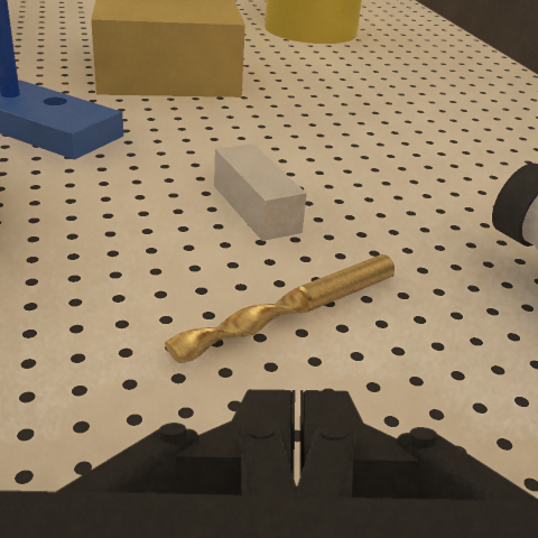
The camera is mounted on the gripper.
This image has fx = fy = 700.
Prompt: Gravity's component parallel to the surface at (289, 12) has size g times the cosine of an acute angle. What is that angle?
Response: 0°

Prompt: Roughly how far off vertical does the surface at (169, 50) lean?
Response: 0°

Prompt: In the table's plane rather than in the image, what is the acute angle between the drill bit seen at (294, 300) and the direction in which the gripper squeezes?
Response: 39°

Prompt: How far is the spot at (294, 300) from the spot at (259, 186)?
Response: 6.5 cm

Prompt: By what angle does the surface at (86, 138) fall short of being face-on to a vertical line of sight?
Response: 90°

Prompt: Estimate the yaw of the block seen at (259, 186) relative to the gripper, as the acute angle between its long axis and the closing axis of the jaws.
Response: 61°

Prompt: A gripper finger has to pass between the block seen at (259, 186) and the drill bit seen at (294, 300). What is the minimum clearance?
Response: 3.7 cm

